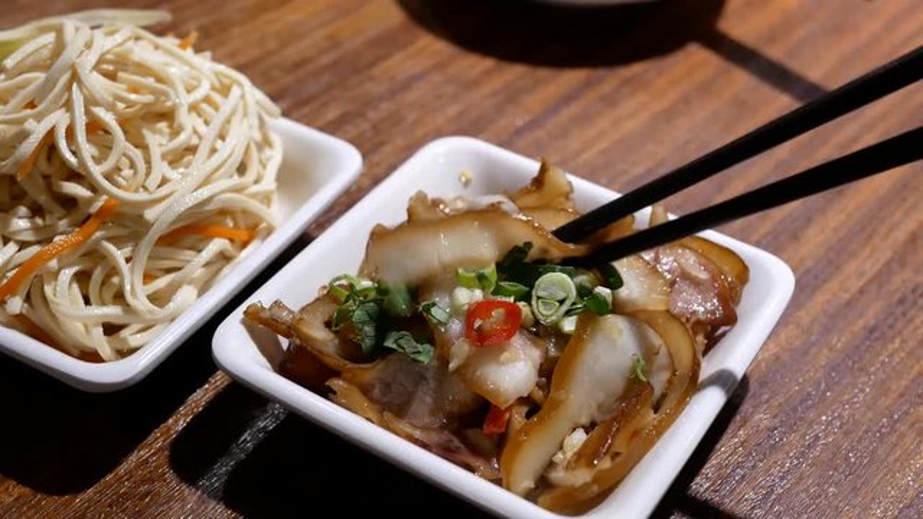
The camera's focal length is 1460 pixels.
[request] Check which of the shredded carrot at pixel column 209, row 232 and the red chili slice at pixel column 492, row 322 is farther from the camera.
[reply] The shredded carrot is deeper.
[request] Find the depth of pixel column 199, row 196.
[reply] 39.8 cm or so.
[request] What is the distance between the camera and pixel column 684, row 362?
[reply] 33.9 cm or so.
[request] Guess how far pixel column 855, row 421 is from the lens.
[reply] Roughly 37.7 cm.
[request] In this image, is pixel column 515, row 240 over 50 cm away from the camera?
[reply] No.
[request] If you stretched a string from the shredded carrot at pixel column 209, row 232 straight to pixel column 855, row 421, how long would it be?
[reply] Just about 18.0 cm.
